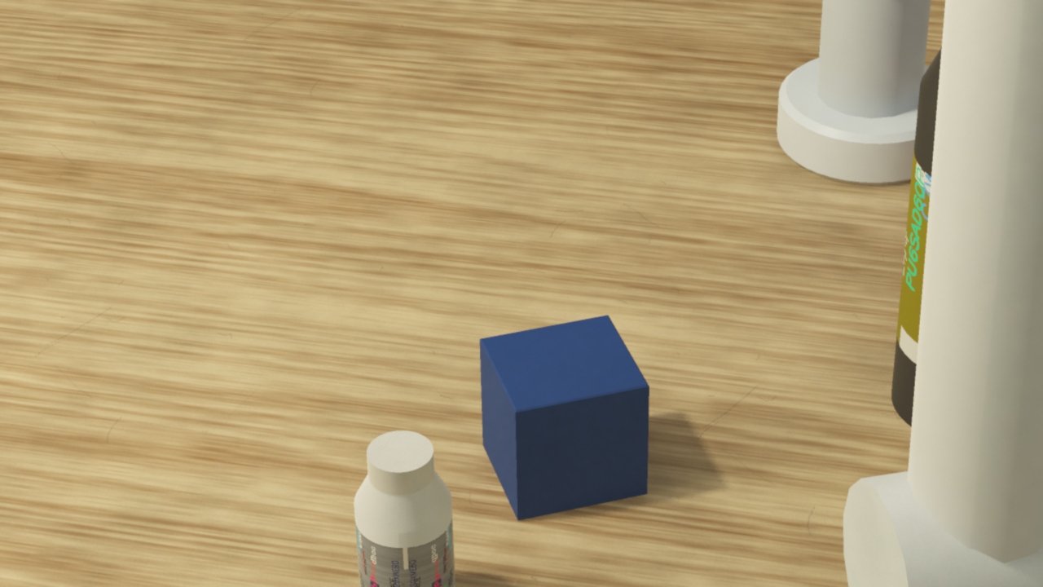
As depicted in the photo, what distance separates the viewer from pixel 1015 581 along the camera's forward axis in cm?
89.1

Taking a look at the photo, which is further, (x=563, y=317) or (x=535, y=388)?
(x=563, y=317)

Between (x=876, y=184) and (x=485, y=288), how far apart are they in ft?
0.836

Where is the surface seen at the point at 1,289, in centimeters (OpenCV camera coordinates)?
(-29.4, -0.3, 133.1)

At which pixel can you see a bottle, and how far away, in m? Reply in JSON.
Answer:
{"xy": [403, 516], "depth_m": 1.052}

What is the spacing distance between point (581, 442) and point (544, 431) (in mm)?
22

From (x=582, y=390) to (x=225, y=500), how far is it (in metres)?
0.191

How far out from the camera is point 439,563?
1.073m

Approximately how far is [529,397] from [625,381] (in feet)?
0.158

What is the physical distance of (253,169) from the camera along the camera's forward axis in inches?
56.41

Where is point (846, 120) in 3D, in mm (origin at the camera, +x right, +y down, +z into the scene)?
(193, -103, 1402)

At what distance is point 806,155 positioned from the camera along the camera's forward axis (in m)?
1.412

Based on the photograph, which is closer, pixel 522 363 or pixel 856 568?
pixel 856 568

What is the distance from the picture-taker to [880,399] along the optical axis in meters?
1.234

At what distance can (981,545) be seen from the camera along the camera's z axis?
2.913 ft

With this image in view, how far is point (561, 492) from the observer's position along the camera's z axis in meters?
1.155

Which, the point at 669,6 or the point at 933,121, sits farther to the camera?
the point at 669,6

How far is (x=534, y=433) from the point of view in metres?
1.129
